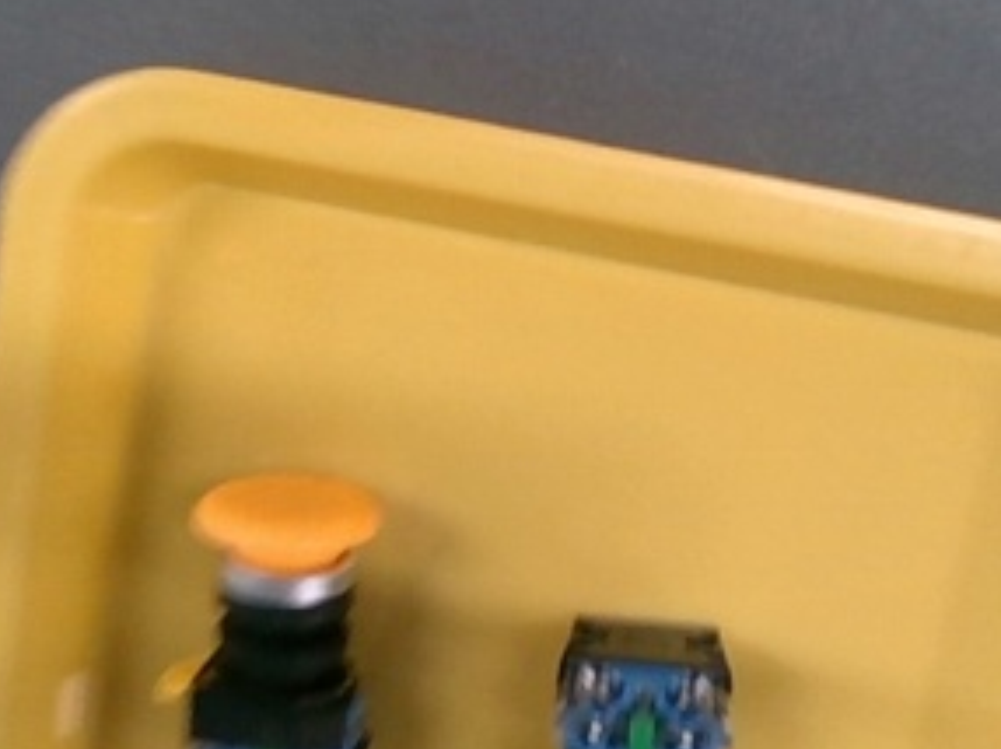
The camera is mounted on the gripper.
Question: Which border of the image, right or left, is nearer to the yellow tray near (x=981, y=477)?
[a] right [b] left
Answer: a

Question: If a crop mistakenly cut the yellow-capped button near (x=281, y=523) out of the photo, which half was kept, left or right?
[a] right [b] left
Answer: a

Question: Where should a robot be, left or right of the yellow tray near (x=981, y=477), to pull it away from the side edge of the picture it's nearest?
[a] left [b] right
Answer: a

